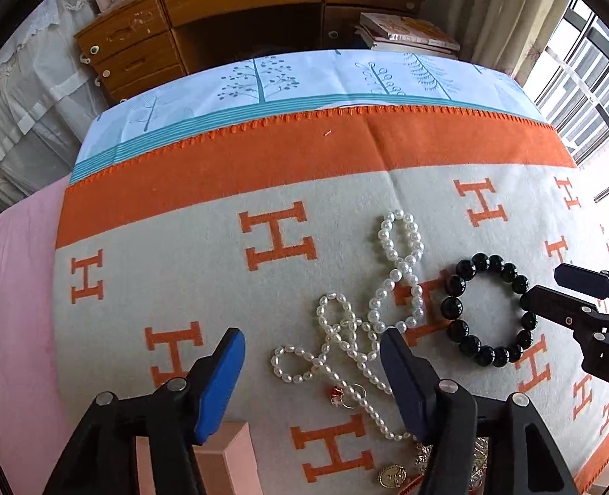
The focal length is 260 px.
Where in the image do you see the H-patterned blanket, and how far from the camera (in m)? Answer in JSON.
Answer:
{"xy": [181, 242], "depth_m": 0.177}

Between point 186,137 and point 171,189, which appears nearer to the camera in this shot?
point 171,189

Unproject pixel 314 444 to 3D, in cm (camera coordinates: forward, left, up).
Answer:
(13.0, -0.6, -12.2)

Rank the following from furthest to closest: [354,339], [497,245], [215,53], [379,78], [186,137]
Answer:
[215,53], [379,78], [186,137], [497,245], [354,339]

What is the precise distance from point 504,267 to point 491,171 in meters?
0.10

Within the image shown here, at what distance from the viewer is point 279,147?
0.666 feet

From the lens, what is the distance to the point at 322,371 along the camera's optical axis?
0.15m

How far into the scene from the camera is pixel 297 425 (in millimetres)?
135

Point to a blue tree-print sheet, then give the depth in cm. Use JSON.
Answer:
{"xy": [289, 83], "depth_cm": 23.6}

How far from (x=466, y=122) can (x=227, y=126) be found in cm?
23.9

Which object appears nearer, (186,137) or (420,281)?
(420,281)

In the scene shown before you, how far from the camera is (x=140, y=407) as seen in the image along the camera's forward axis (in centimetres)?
6.2

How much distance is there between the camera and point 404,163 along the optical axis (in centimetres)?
19.7

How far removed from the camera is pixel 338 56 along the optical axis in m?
0.26

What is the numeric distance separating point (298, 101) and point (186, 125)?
109 mm

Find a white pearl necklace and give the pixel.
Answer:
(353,332)

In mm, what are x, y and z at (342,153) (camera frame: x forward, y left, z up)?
(200, -30, 75)

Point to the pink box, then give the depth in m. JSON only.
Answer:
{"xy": [234, 469], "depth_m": 0.091}

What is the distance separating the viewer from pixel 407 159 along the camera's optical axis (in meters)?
0.20

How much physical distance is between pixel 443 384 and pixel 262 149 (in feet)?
0.65

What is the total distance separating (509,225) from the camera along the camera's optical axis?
0.18 m
